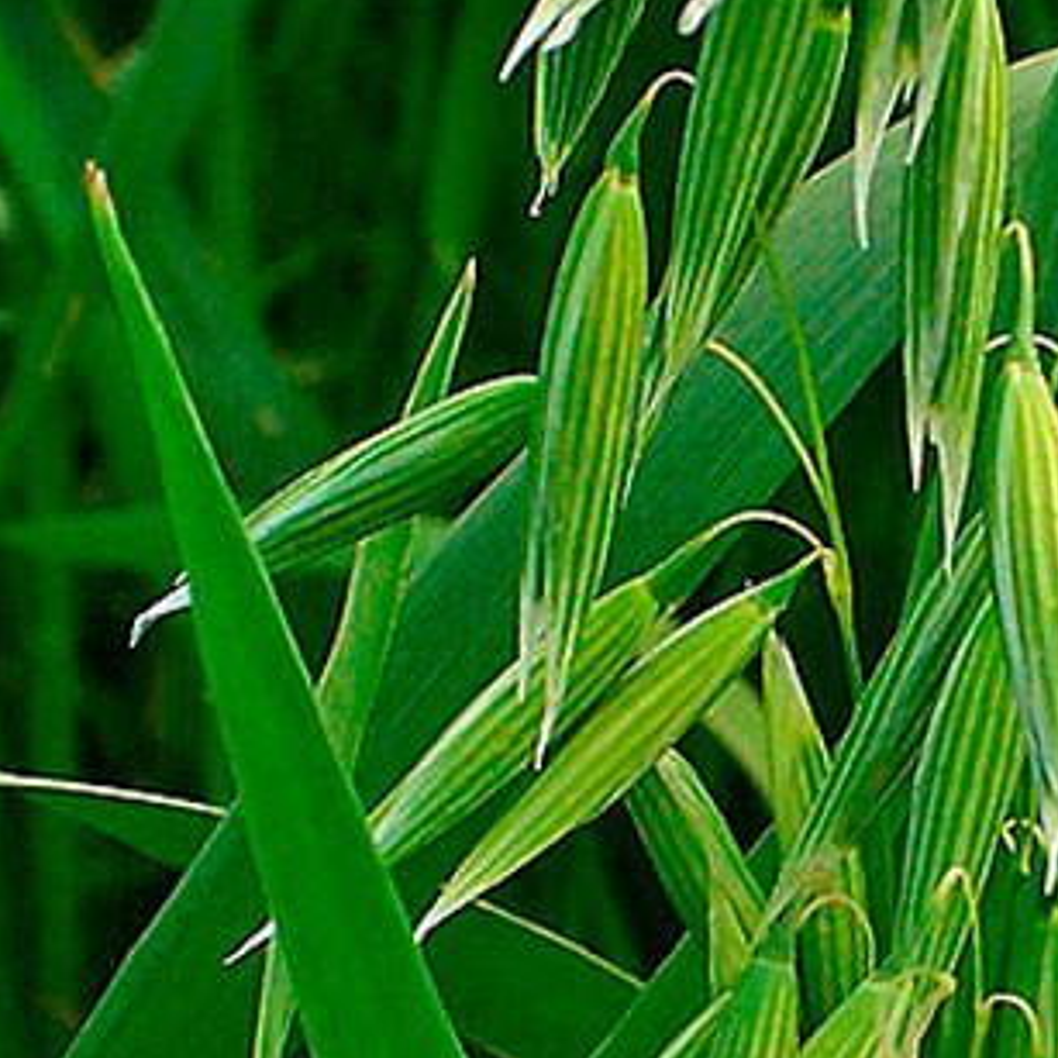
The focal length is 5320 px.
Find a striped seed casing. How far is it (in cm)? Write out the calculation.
Position in the image: (587, 418)
Opposite edges: (539, 749), (642, 108)
Apparent size = sqrt((642 - 539)^2 + (749 - 108)^2) = 649 px
Real size: about 2.5 cm
Depth = focal length * real size / apparent size = 5320 * 2.5 / 649 = 20.5 cm
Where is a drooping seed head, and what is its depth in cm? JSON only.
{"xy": [1042, 597], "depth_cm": 19.3}
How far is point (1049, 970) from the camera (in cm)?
21.0
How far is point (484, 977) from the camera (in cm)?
25.2
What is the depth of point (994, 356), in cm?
20.6
